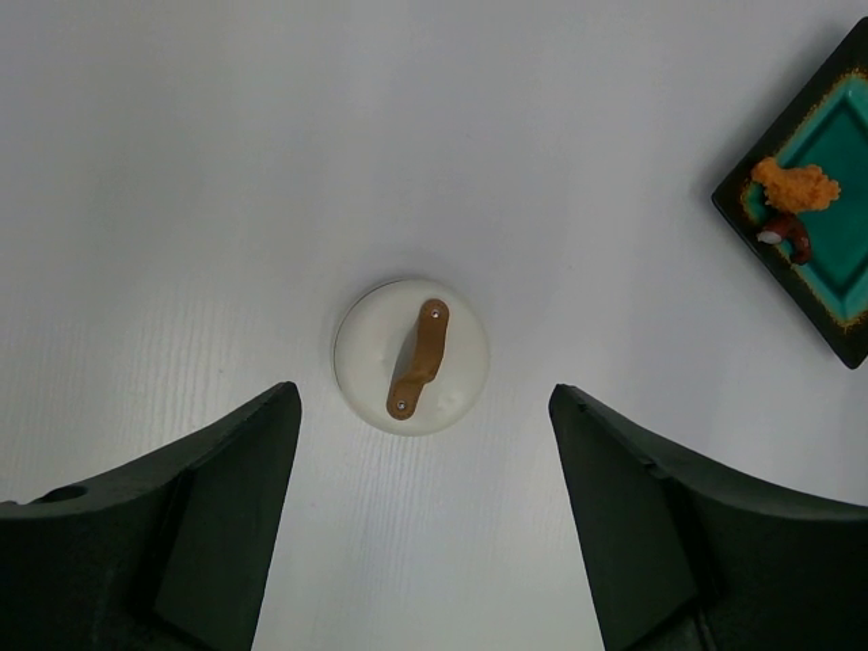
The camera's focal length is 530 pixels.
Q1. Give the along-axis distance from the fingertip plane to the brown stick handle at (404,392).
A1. approx. 4.3 inches

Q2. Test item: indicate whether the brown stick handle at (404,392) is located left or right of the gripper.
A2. left

